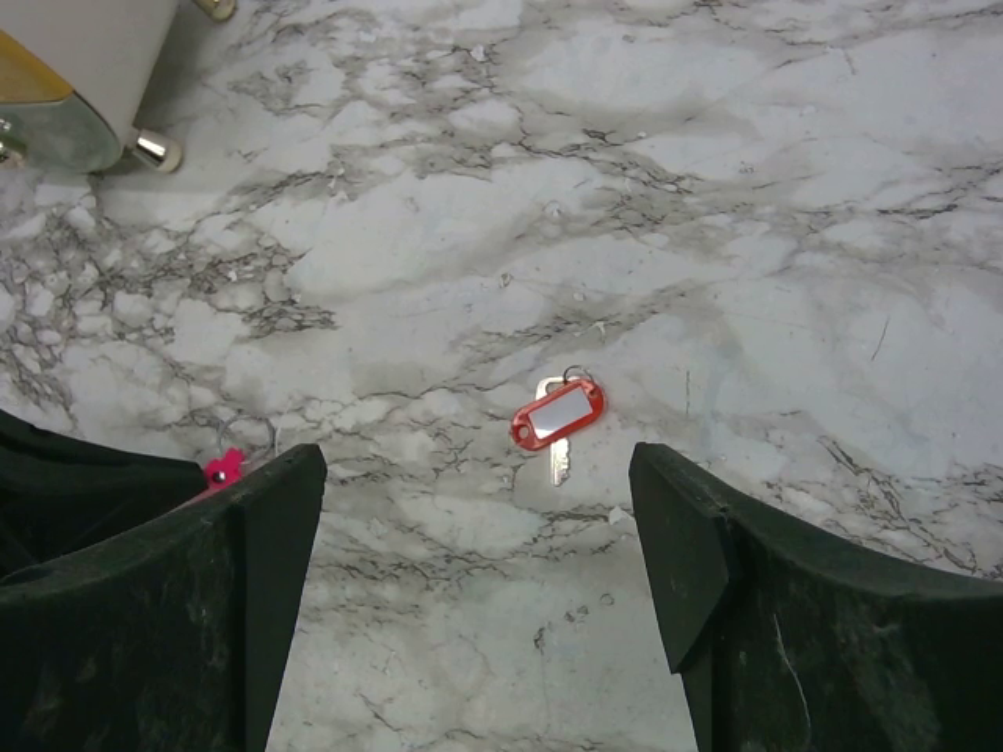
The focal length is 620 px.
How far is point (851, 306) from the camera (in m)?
0.271
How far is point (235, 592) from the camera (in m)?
0.098
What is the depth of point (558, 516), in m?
0.290
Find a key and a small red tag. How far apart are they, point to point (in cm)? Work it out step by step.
Key: pixel (561, 447), depth ~ 29.7 cm
Small red tag: pixel (572, 406), depth ~ 29.6 cm
Gap across the image ~ 2.0 cm
Depth gap = 29.7 - 29.6 = 0.1 cm
Total distance = sqrt(gap across the image**2 + depth gap**2) = sqrt(2.0**2 + 0.1**2) = 2.0 cm
